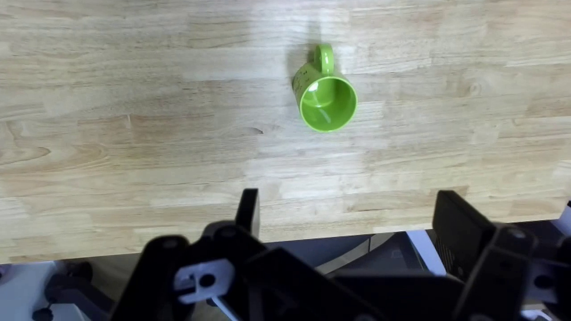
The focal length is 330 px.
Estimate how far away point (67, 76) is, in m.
0.510
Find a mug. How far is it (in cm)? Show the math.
Location: (328, 104)
Edges: (306, 62), (341, 127)
Size in the image = √((341 − 306)² + (127 − 62)²) = 74 px
Actual size ≈ 12.0 cm
Distance = focal length × actual size ÷ size in the image = 330 × 12.0 ÷ 74 = 53.5 cm
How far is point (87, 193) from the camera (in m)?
0.625
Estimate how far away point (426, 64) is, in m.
0.552
